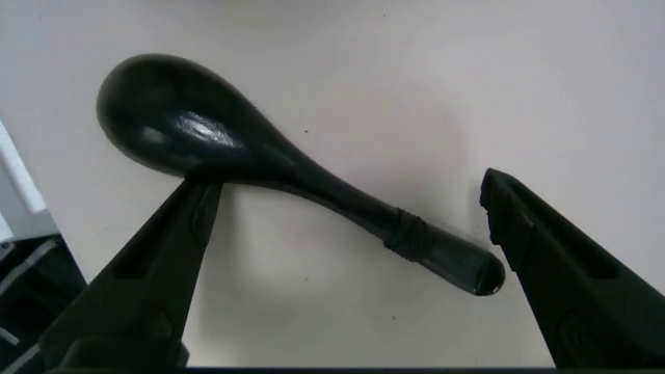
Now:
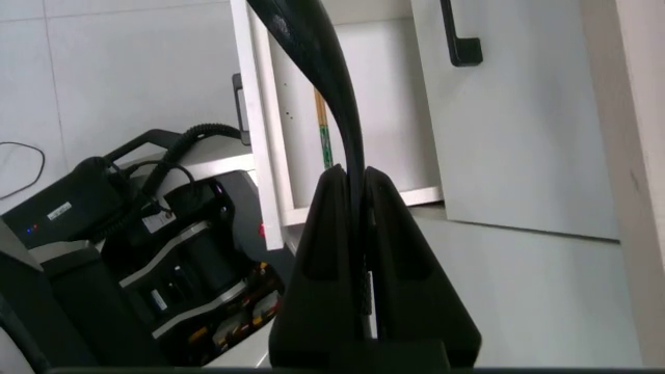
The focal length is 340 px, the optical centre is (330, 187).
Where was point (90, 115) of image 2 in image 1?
out of view
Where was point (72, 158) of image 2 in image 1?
out of view
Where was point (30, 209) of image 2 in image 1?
out of view
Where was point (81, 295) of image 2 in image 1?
out of view
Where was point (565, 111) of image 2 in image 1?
out of view
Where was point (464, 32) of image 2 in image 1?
out of view
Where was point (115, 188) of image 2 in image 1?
out of view
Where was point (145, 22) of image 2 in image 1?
out of view
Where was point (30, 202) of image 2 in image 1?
out of view
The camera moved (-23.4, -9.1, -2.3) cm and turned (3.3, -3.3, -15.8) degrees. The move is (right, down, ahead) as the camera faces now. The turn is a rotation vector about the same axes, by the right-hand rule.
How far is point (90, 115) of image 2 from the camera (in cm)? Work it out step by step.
Match in image 1: out of view, so can't triangulate
Depth by eye ~ 85.8 cm
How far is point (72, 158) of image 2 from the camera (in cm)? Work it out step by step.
Match in image 1: out of view, so can't triangulate
Depth by eye ~ 85.2 cm
